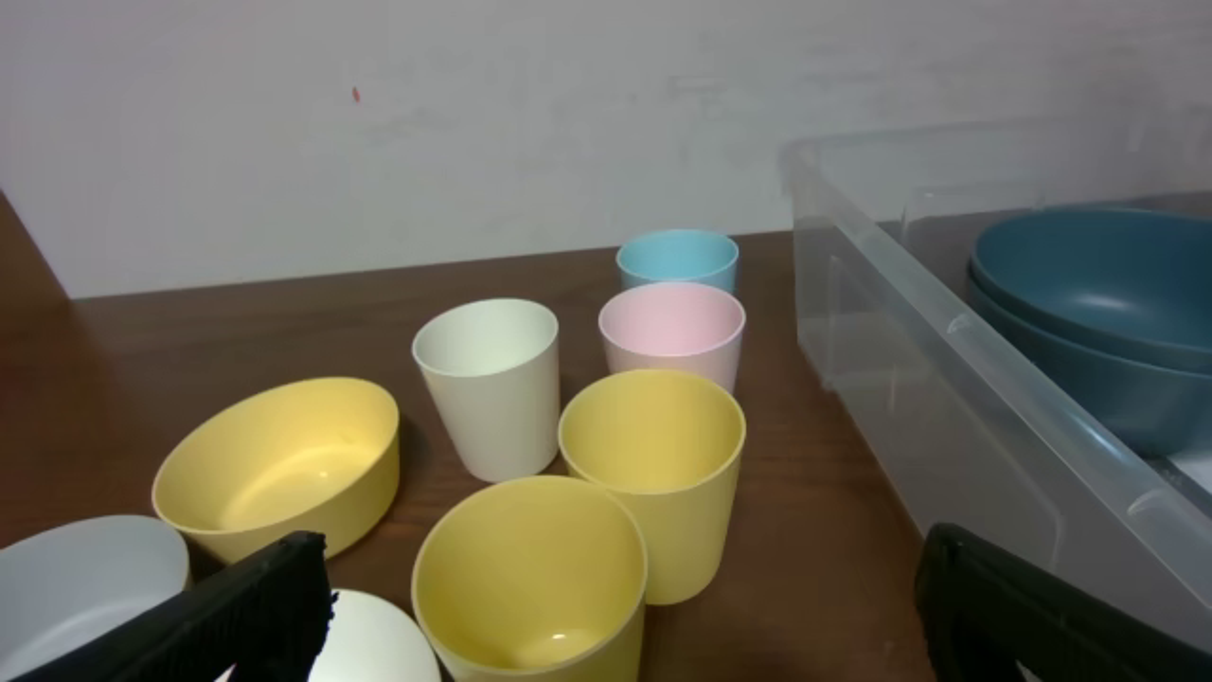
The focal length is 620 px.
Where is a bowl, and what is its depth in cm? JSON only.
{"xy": [285, 466], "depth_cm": 36.8}
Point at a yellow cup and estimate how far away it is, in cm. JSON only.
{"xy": [654, 423], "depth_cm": 29.3}
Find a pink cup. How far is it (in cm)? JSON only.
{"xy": [671, 323], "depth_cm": 35.6}
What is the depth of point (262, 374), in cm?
47.2
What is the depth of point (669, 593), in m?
0.27
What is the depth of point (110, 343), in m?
0.54
